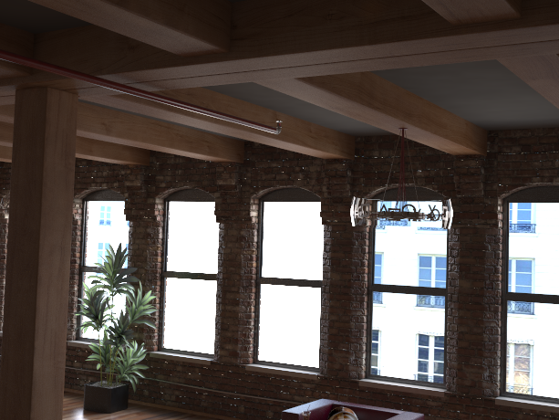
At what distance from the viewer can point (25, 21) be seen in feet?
15.3

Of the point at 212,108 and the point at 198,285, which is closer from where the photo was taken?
the point at 212,108

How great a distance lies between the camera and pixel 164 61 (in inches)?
174

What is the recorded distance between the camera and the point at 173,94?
620cm

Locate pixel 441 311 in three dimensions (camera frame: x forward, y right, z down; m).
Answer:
(8.81, 1.72, 1.08)

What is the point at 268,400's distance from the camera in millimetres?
9577

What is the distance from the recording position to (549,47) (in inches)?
150

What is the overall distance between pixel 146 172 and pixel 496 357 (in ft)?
16.1

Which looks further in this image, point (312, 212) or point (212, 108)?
point (312, 212)

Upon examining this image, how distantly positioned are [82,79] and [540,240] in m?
5.51

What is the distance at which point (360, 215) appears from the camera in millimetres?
6464

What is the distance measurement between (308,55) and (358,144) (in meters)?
5.15

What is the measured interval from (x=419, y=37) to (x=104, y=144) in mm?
6721

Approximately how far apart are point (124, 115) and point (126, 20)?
4366 millimetres

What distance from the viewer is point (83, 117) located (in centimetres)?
741

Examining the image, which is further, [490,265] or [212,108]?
[490,265]

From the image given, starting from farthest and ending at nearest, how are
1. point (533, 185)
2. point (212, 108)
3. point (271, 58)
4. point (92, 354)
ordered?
point (92, 354) → point (533, 185) → point (212, 108) → point (271, 58)

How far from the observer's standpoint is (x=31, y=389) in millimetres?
4948

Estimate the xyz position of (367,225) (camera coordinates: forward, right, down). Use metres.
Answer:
(6.41, 0.69, 0.12)

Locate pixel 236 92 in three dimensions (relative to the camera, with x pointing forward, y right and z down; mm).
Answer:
(6725, -360, -979)

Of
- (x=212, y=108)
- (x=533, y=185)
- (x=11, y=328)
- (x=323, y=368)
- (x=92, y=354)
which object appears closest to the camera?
(x=11, y=328)

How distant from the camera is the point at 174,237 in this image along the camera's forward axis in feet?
34.8

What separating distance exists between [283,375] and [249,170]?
8.11ft
